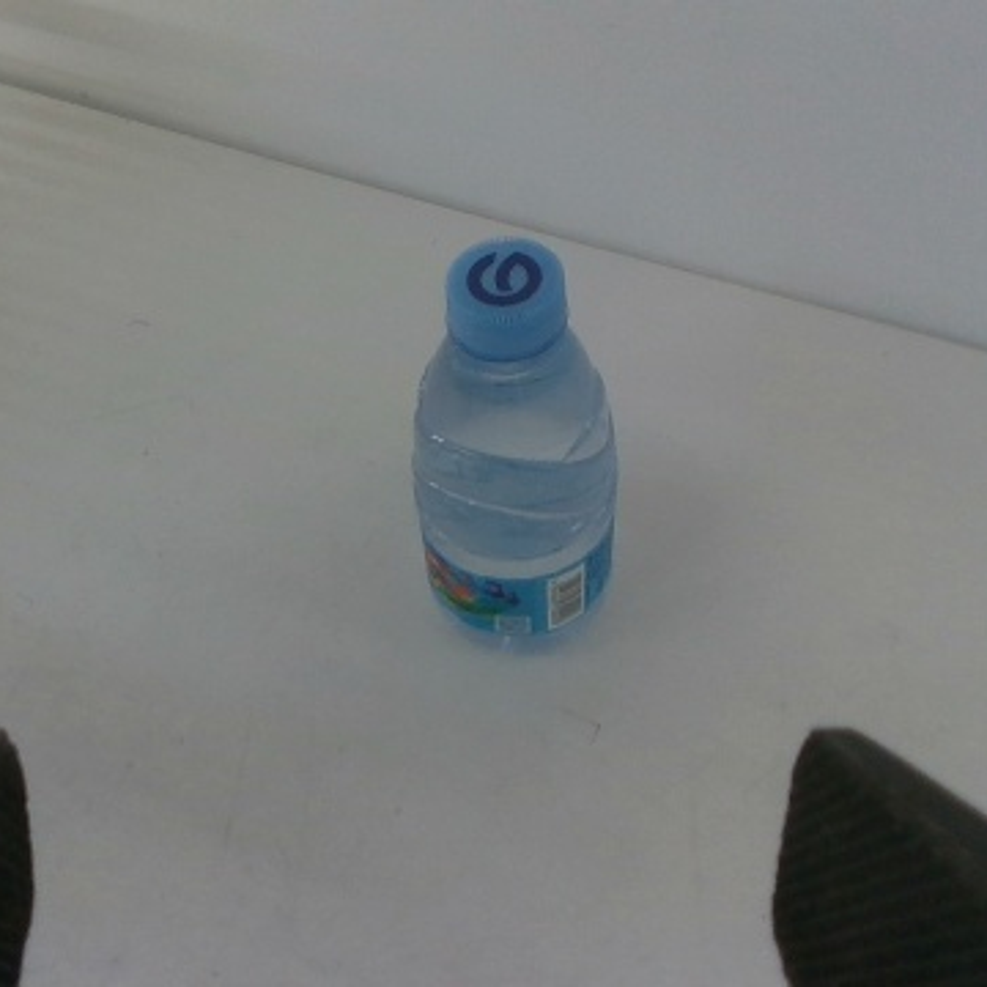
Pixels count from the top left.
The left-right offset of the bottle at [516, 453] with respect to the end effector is 44 millimeters to the right.
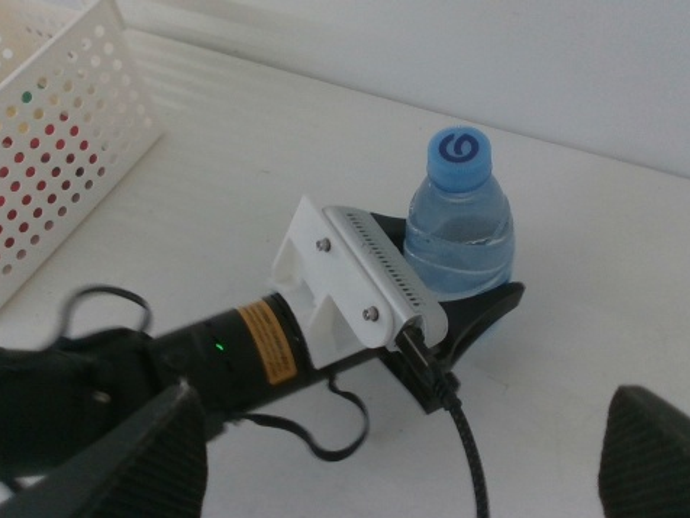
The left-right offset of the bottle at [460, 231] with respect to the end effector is 42 millimeters to the right.
